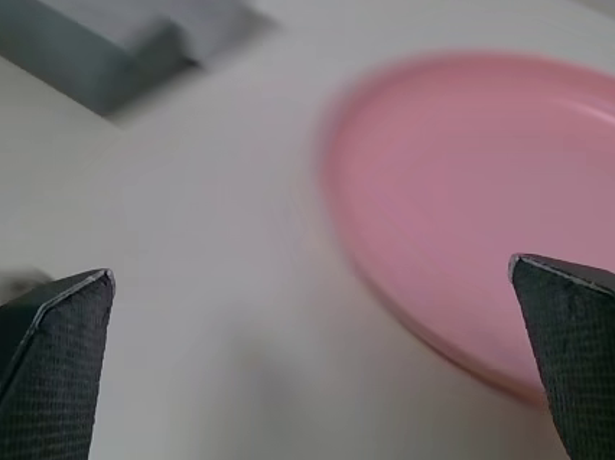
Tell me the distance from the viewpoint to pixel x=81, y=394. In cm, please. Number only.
8.0
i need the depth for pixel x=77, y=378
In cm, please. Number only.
7.9
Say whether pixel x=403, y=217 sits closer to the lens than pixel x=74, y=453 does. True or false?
False
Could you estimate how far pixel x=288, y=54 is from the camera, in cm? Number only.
30.3
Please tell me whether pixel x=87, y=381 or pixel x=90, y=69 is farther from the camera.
pixel x=90, y=69
